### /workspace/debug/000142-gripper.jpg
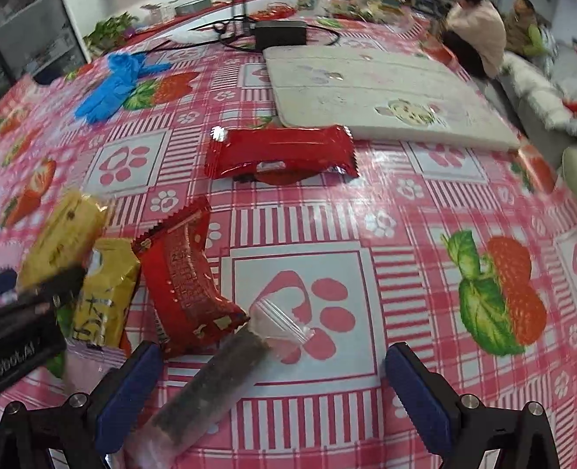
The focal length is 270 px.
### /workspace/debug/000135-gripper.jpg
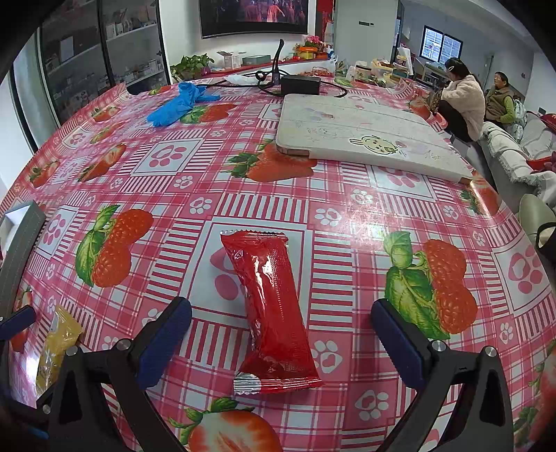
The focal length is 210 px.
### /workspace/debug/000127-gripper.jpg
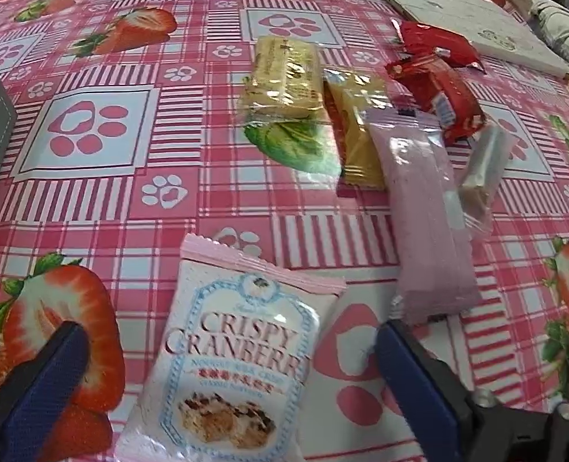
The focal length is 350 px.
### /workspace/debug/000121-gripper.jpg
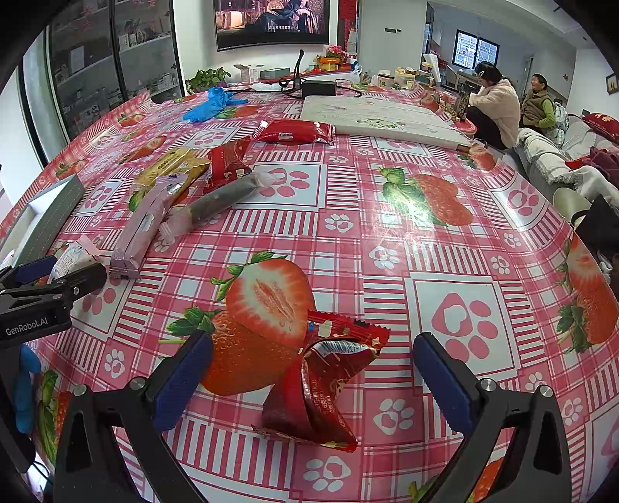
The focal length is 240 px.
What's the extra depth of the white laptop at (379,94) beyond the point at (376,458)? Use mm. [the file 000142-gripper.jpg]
121 mm
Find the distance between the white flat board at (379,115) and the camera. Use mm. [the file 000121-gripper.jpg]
295 mm
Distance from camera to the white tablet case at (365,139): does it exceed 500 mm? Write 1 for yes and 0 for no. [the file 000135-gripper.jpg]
0
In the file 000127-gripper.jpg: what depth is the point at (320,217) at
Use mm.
143 mm
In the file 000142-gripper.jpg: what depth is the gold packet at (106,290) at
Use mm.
110 mm
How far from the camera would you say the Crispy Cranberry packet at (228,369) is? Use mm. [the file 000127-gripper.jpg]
91 mm
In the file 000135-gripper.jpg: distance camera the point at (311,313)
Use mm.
110 mm
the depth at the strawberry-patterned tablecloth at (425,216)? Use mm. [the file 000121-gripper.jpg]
168 mm
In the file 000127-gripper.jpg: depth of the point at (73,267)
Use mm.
116 mm
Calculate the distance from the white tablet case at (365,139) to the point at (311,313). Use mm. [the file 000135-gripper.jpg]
186 mm
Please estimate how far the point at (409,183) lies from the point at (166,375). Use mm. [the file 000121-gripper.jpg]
221 mm
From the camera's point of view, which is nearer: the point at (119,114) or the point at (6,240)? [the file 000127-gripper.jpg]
The point at (6,240)
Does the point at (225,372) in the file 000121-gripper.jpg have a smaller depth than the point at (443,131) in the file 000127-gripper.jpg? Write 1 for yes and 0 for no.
1
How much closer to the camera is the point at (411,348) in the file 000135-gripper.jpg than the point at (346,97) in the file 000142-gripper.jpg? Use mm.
133 mm
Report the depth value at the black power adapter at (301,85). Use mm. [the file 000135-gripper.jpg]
288 mm
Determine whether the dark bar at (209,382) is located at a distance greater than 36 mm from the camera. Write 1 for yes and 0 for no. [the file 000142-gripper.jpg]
1
